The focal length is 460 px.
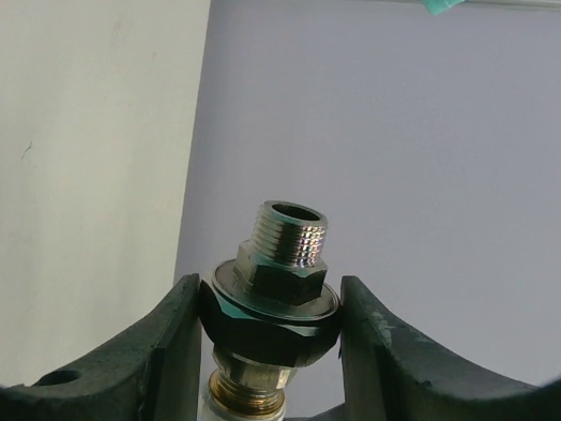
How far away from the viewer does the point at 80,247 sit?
1.450ft

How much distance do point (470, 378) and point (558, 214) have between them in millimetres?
734

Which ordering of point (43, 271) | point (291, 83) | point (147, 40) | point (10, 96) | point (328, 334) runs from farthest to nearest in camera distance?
1. point (291, 83)
2. point (147, 40)
3. point (43, 271)
4. point (10, 96)
5. point (328, 334)

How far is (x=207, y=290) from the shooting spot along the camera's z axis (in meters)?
0.132

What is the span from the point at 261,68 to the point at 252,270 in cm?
69.7

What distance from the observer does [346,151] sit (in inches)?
29.33

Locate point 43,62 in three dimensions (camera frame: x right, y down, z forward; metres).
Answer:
(-0.186, -0.116, 0.364)

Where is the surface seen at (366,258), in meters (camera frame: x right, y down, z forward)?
(0.135, 0.076, 0.724)

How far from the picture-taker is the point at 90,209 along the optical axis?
0.454 m

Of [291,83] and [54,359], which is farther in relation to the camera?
[291,83]

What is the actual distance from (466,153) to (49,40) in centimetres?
59.0

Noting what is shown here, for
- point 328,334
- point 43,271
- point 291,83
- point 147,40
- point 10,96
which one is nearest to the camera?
point 328,334

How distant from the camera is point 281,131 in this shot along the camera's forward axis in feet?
2.499

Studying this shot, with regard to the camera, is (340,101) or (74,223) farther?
(340,101)

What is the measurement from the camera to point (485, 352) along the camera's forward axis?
68.6cm

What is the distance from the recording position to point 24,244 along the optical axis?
0.361 metres

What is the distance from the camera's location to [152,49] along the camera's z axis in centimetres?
55.5

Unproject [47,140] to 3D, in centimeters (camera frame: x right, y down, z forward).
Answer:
(-19.0, -5.7, 37.8)

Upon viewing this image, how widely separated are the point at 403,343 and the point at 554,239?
0.714 m

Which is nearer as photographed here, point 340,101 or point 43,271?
point 43,271

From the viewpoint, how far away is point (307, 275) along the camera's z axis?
0.127 m

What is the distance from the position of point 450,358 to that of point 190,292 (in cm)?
6.9
